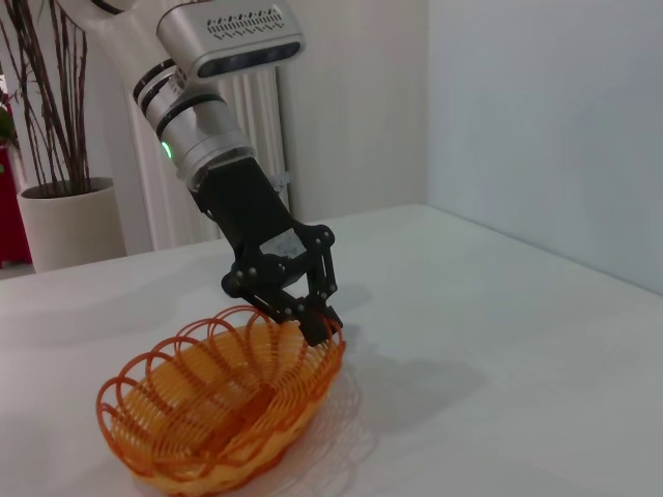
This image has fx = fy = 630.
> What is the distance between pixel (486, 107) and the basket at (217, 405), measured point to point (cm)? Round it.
Straight line: 53 cm.
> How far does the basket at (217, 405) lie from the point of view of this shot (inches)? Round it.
It's 17 in away.
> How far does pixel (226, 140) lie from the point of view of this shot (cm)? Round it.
That's 40 cm.
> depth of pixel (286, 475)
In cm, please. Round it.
Estimated at 38 cm.
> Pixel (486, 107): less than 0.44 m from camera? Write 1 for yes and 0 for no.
0
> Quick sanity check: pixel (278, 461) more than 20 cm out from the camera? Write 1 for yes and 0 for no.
1
